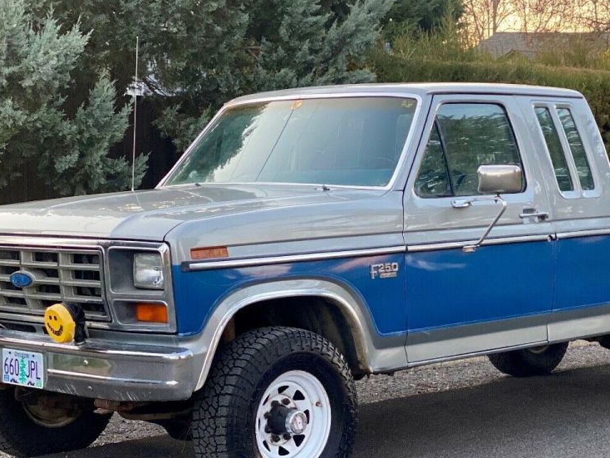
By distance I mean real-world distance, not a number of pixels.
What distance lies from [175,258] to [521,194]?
2348 millimetres

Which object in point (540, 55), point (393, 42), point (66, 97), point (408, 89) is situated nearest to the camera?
point (408, 89)

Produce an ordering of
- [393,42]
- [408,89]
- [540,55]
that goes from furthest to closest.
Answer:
1. [540,55]
2. [393,42]
3. [408,89]

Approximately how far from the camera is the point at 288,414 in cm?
545

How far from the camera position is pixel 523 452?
6.45 meters

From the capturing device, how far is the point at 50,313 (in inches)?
207

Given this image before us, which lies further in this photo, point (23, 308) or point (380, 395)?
point (380, 395)

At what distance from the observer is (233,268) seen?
517 cm

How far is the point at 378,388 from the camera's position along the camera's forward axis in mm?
8355

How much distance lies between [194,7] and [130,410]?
16.9ft

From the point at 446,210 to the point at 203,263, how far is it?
5.13ft

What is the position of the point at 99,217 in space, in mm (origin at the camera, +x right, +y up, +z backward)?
(-920, 52, -5263)

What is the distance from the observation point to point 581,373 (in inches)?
351

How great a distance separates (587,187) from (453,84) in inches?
43.7

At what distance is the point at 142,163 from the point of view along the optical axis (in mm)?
10076

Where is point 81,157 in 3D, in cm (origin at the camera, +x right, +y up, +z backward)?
(-188, 60, -989)

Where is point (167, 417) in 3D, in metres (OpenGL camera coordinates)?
(-0.66, -0.91, -5.61)

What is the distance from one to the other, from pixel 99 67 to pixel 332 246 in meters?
5.19

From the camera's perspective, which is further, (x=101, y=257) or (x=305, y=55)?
(x=305, y=55)

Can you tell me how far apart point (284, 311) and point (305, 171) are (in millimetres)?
908

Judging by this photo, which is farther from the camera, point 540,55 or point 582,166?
point 540,55

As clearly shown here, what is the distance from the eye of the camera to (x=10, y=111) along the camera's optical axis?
901cm

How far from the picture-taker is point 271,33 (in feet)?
35.6
